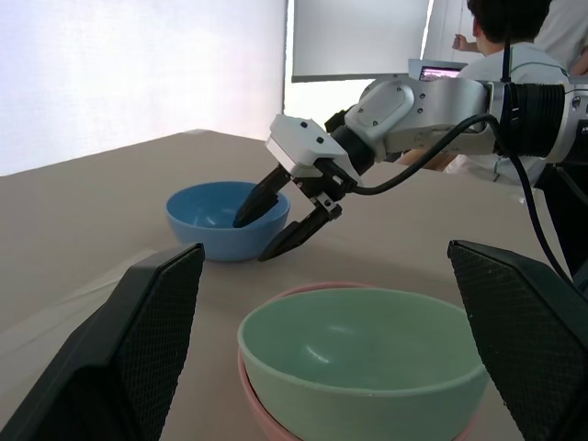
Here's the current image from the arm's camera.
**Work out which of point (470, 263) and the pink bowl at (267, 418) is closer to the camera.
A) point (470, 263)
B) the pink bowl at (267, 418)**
A)

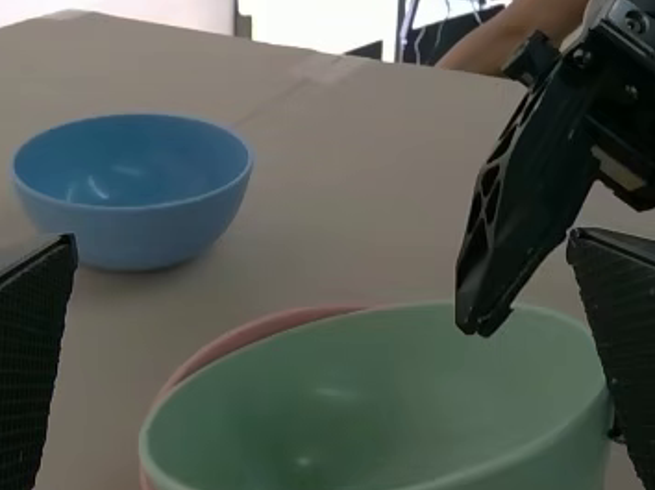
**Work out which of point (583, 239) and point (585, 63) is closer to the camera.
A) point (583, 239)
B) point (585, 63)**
A)

